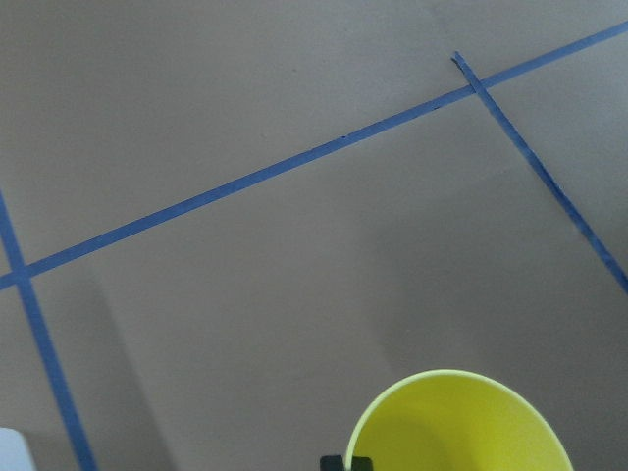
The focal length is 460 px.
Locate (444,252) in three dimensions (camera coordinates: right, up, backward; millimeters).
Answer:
(99, -11, -350)

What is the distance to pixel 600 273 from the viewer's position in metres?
0.35

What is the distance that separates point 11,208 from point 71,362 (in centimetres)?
12.7

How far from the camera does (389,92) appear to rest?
0.40 meters

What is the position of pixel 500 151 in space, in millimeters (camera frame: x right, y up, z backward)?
(157, 73, -384)

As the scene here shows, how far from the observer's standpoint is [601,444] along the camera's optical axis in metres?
0.31

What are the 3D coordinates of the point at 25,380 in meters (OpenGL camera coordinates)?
(-0.190, -0.093, -0.298)

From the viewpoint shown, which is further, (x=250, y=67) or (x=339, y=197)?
(x=250, y=67)

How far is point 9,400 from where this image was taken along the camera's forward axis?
293 mm

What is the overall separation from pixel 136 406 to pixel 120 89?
25.2 cm

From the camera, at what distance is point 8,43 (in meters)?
0.39

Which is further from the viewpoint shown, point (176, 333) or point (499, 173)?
point (499, 173)

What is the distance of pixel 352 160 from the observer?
0.37 meters

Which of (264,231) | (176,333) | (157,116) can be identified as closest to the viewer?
(176,333)

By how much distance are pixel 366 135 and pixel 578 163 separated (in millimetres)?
182

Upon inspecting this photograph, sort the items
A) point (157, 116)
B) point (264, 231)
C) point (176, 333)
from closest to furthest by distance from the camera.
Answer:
point (176, 333) → point (264, 231) → point (157, 116)

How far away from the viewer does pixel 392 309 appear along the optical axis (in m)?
0.33

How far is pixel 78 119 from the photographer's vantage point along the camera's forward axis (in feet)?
1.21

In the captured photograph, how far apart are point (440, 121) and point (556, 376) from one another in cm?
21.9

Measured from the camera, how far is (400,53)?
414mm

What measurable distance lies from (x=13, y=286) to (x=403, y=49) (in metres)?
0.37

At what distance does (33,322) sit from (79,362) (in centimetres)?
4.4

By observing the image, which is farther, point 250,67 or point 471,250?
point 250,67
